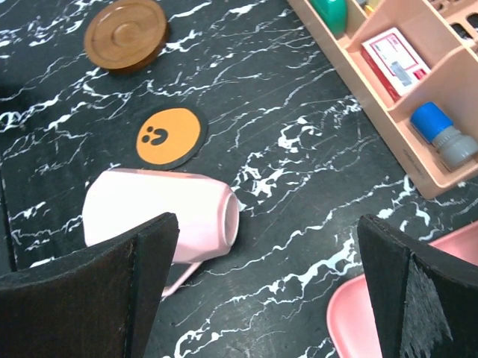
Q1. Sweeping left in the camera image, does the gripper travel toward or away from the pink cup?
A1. Toward.

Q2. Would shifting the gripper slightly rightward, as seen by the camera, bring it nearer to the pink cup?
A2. No.

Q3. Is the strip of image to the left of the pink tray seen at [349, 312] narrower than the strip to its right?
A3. No.

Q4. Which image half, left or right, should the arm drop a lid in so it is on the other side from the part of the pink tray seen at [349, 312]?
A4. Left.

